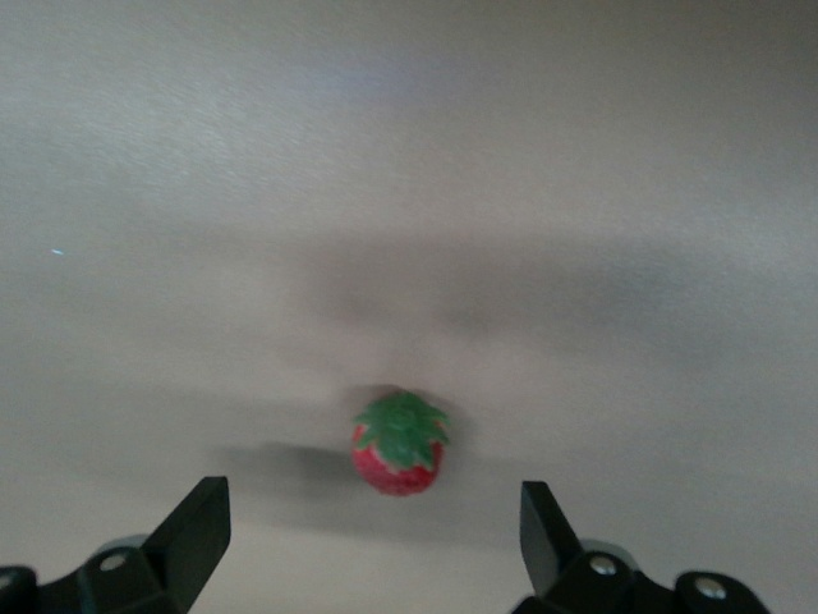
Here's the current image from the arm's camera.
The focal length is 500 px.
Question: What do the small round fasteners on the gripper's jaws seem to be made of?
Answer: Shiny metal

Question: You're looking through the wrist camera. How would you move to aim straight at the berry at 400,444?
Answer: right by 0.007m / up by 0.020m

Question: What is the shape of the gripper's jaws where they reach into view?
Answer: They are angular and wedge-like, with flat faces and straight edges.

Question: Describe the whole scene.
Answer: A red strawberry, possibly a toy, with a green leafy cap sits on a plain, pale greyish surface. Two black gripper jaws reach in from the bottom left and bottom right corners. Soft shadows fall across the surface, and the lighting is fairly dim.

